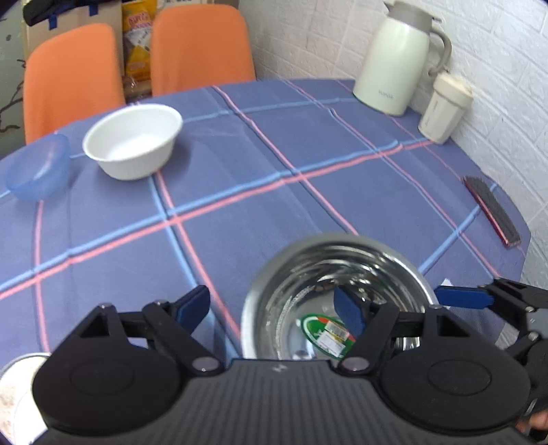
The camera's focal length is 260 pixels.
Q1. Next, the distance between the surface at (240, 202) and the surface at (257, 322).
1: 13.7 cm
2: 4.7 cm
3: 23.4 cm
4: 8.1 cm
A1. 1

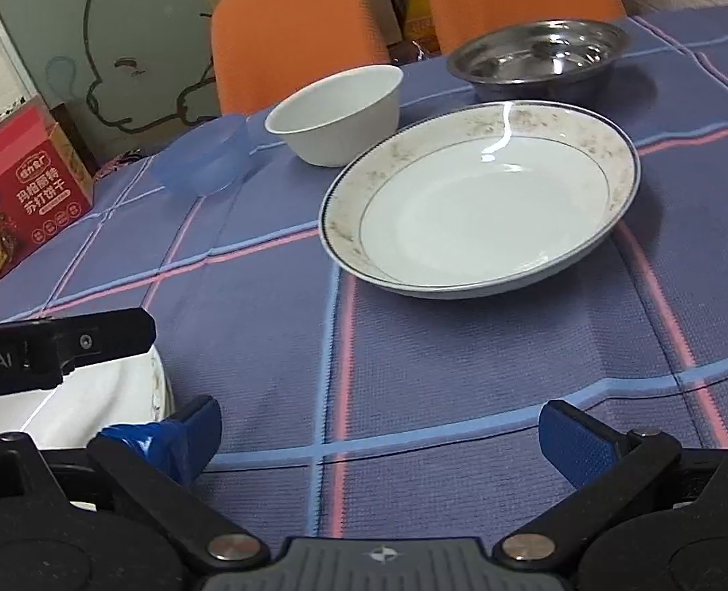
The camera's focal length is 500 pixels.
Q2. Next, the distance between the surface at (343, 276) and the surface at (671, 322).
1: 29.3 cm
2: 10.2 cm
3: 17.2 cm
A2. 3

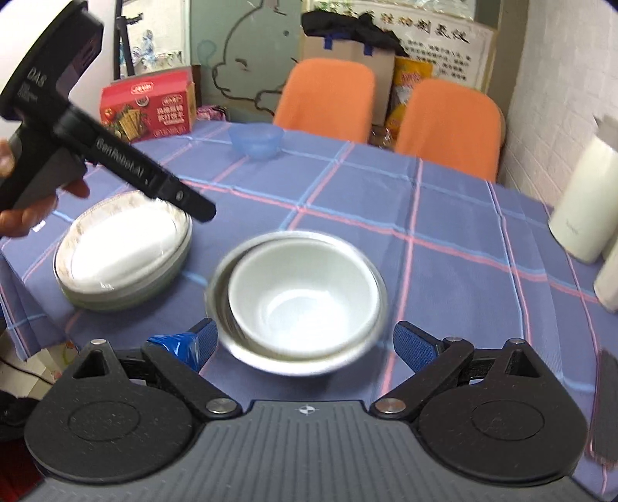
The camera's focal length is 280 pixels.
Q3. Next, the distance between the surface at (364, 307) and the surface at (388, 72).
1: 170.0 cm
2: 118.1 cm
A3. 2

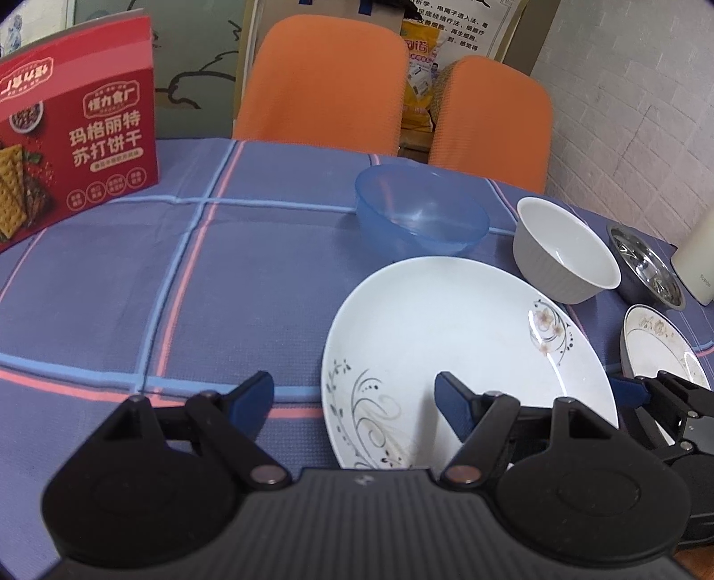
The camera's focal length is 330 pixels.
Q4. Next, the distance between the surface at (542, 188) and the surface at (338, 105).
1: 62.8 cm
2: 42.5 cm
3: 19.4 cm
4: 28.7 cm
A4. 1

